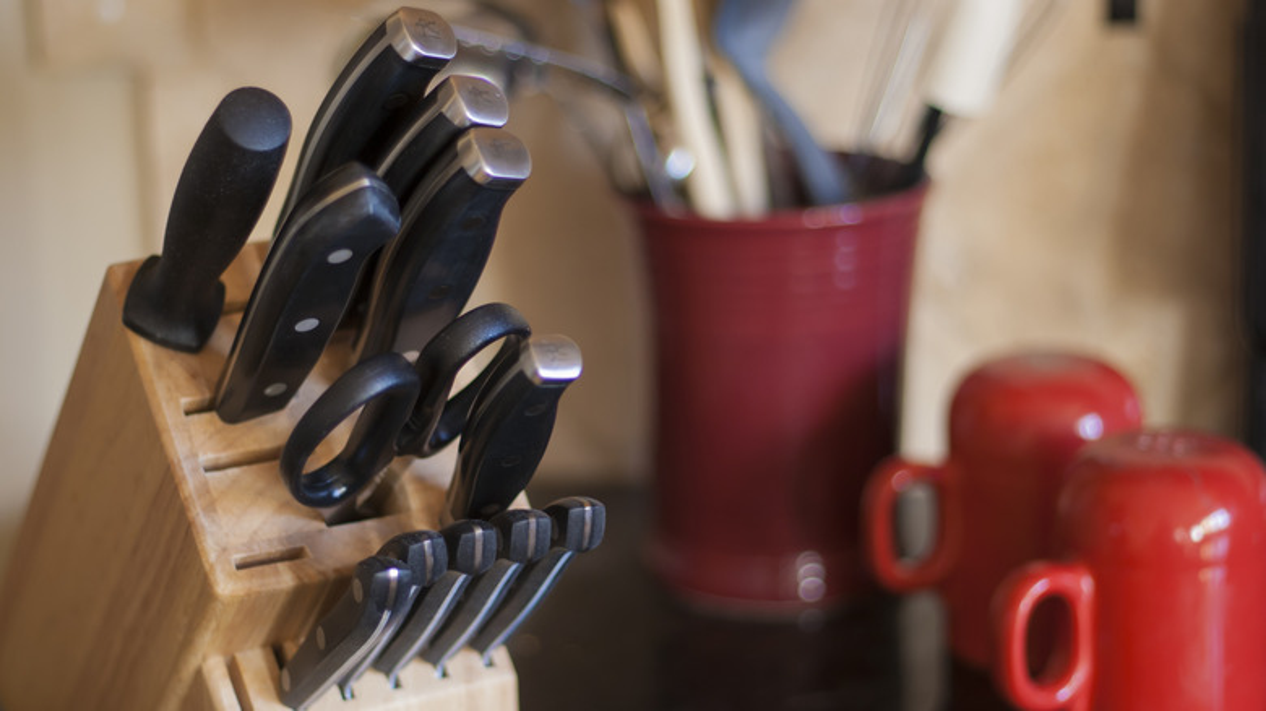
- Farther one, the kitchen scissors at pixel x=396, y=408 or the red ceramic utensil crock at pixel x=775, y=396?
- The red ceramic utensil crock
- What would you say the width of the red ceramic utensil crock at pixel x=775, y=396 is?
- Approx. 4.9 in
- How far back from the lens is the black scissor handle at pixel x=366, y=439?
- Approx. 28.7 in
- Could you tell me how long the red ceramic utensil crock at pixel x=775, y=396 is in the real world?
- Approx. 8.2 in
